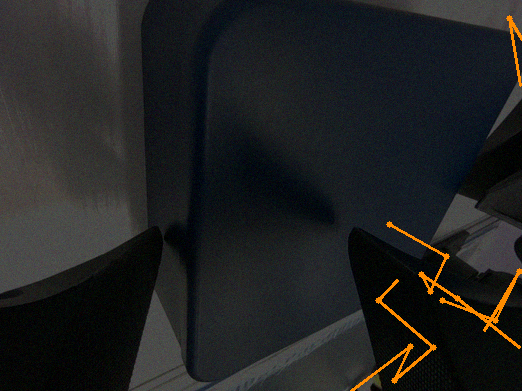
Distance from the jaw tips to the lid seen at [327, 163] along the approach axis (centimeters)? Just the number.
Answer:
1.0
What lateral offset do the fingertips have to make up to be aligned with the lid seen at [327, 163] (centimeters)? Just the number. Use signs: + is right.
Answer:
+2.9
